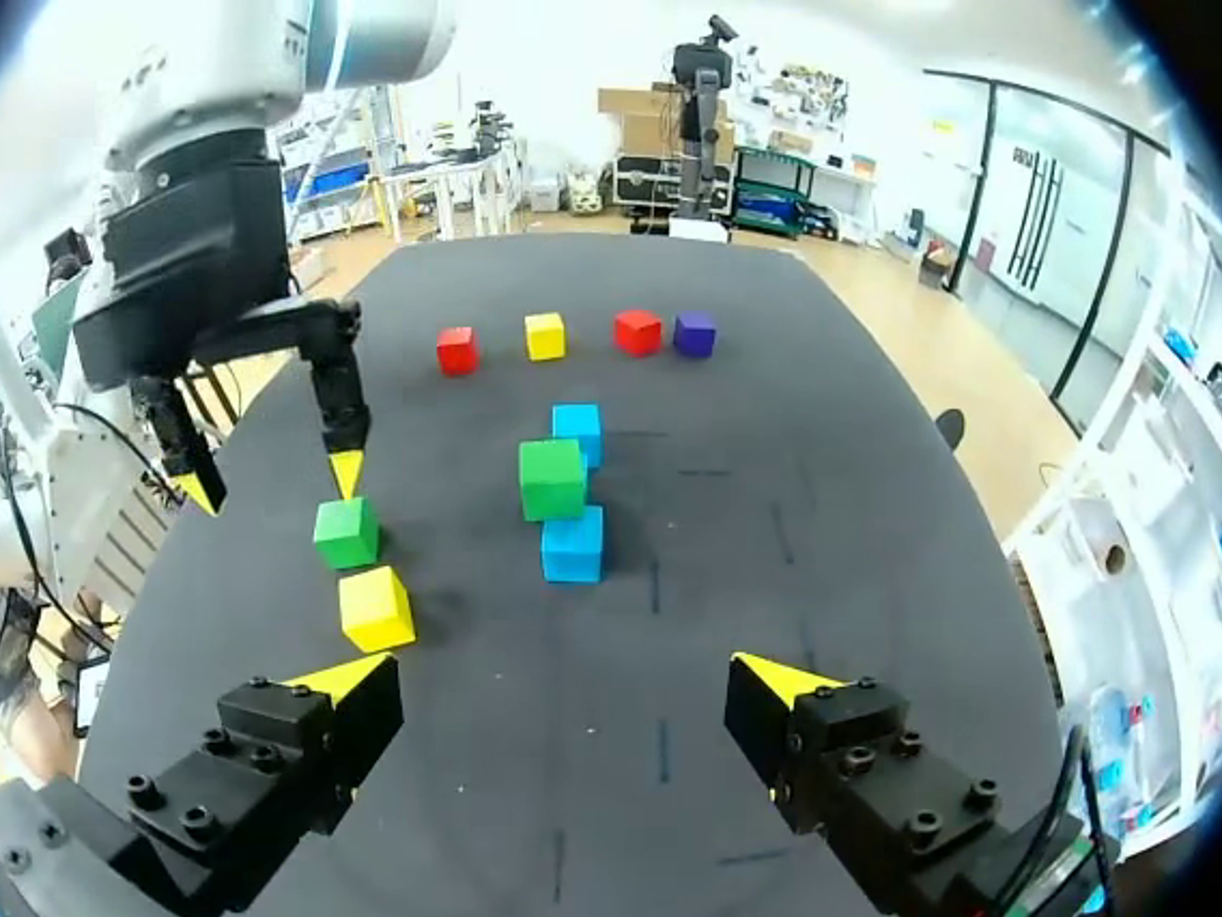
<question>To crop the blue cubes out of the photo while keeping the purple cube at (695, 332), which edge should you trim from: bottom or top?
a) top b) bottom</question>
<answer>b</answer>
<question>If the wrist turned the camera toward the green cube at (345, 530), would it be turning right or left?
a) left b) right</question>
<answer>a</answer>
<question>If the robot must leave behind whichever item appears nearer the top of the photo, which of the red cube at (455, 345) or the blue cubes does it take?
a) the red cube b) the blue cubes</question>
<answer>b</answer>
<question>If the image were flipped vertically, which would be further left, the blue cubes or the yellow cube at (377, 608)?
a) the yellow cube b) the blue cubes</question>
<answer>a</answer>
<question>If the camera focused exactly on the purple cube at (695, 332), would the green cube at (345, 530) be blurred because it lies behind the focus or in front of the focus?
a) in front of the focus b) behind the focus</question>
<answer>a</answer>
<question>If the photo is flipped horizontally, on which side of the yellow cube at (377, 608) would the blue cubes appear: left or right?
a) left b) right</question>
<answer>a</answer>
